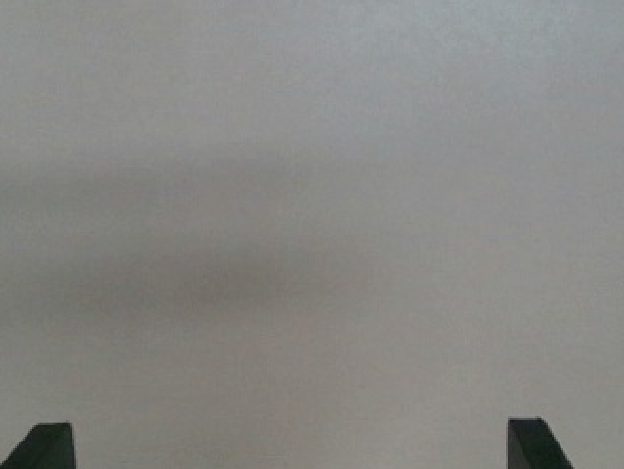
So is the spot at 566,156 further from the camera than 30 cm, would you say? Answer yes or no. Yes
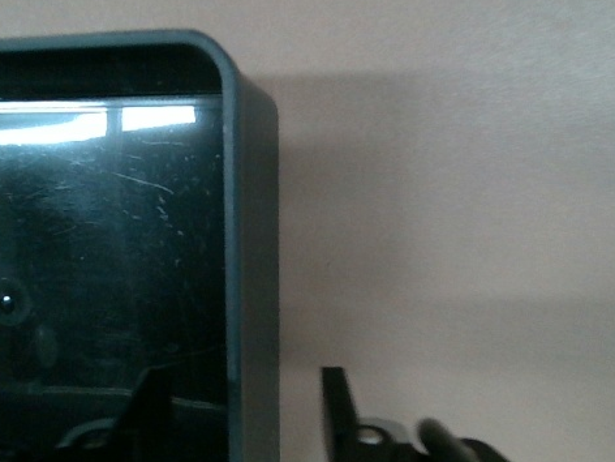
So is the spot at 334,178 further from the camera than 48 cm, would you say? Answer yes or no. No
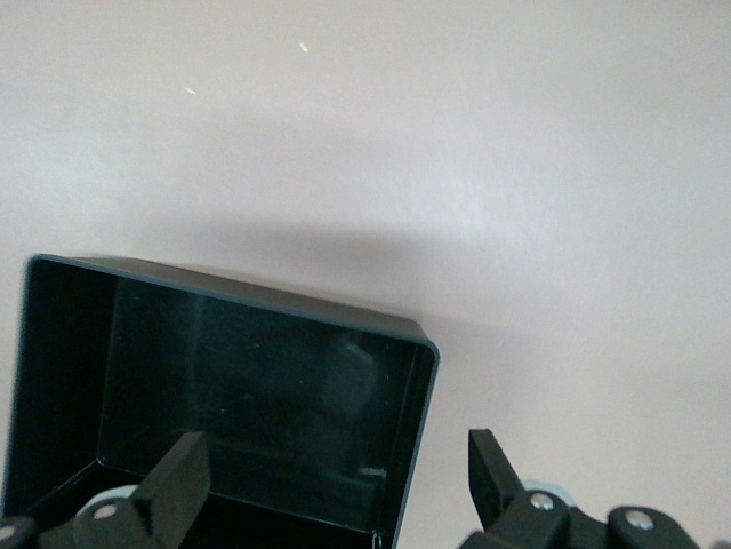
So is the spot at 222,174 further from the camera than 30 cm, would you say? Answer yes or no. Yes
